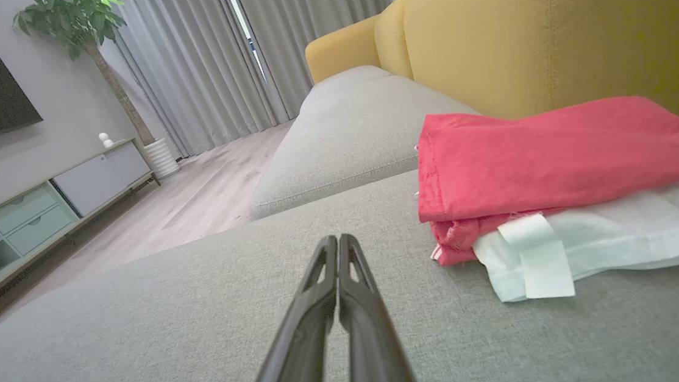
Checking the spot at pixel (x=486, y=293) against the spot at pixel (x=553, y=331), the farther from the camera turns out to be the spot at pixel (x=486, y=293).
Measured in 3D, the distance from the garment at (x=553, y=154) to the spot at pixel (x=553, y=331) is 118 mm.
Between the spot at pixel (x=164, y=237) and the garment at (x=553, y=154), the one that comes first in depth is the garment at (x=553, y=154).
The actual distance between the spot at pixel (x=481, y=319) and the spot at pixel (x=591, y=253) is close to 80 mm.
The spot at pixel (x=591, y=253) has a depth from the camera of 183 mm.
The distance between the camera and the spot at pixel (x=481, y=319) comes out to 180 mm.
